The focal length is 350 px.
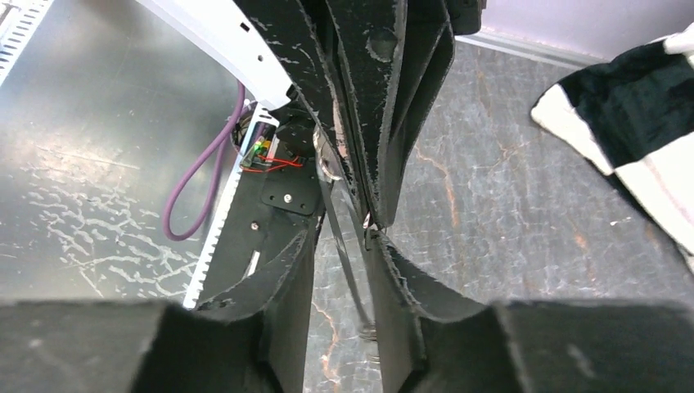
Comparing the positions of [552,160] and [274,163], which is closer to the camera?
[274,163]

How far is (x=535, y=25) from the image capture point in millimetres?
571

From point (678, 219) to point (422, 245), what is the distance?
12.45 inches

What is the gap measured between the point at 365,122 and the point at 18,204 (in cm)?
51.4

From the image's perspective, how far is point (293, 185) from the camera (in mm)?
448

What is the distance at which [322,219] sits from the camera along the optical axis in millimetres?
450

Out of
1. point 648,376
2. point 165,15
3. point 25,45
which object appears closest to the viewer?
point 648,376

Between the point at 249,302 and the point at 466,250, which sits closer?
the point at 249,302

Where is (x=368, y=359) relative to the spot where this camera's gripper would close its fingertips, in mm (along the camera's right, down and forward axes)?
(29, 169, 256)

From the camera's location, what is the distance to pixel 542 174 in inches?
19.06

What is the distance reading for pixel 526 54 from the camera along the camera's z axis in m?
0.559

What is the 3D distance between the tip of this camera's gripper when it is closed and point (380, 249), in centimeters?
3.5

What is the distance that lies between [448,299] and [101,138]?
1.712ft

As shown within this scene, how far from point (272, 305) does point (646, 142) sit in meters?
0.541

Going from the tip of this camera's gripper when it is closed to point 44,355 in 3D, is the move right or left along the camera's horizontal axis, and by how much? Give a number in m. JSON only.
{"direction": "left", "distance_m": 0.024}

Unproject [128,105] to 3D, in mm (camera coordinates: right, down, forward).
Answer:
(-293, -125, 475)

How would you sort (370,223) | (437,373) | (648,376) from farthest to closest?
(370,223)
(437,373)
(648,376)

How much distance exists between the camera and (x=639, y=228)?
1.540 feet

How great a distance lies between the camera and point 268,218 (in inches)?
17.36

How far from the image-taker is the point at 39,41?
493 millimetres

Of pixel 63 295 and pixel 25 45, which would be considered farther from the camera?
pixel 25 45

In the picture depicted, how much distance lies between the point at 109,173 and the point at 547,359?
526mm

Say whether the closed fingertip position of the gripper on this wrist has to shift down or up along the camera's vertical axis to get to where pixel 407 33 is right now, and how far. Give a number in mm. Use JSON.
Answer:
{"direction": "up", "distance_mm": 73}

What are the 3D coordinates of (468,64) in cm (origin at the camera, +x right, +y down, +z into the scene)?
(18.5, -20.0, 52.8)

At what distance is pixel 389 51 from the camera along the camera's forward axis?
0.310ft

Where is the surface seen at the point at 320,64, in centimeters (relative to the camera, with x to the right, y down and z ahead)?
(-0.7, -3.9, 10.3)

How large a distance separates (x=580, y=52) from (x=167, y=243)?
27.45 inches
